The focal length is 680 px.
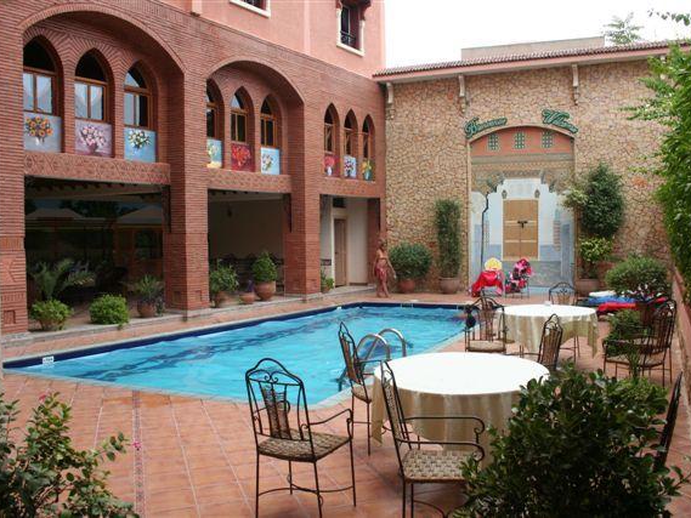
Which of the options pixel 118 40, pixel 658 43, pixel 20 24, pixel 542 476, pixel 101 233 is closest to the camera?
pixel 542 476

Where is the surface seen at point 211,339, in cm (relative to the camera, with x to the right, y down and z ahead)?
(-260, 156, 1338)

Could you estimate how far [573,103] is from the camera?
60.0ft

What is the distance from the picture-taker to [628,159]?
17718 mm

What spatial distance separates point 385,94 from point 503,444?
19.0 m

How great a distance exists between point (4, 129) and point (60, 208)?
316 inches

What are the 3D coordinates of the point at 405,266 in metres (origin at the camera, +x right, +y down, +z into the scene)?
(1.72, 0.21, 19.70)

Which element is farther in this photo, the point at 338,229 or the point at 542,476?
the point at 338,229

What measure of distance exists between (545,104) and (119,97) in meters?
11.3

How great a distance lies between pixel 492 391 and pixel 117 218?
16909mm

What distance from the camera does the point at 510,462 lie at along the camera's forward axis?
251 cm

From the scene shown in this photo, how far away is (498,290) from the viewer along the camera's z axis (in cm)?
1827

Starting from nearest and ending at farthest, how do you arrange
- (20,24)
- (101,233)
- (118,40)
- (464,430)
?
(464,430)
(20,24)
(118,40)
(101,233)

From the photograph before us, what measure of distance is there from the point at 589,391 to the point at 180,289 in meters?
12.6

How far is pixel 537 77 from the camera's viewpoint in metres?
18.7

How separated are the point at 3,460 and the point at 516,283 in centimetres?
1615

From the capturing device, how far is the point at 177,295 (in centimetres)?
1435

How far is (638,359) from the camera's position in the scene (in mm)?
6823

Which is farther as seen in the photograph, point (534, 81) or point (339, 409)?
point (534, 81)

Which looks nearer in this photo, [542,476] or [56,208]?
[542,476]

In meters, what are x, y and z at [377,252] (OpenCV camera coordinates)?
(0.90, -0.17, 19.49)

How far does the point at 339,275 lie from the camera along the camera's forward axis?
831 inches

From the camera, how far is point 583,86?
18.1 metres
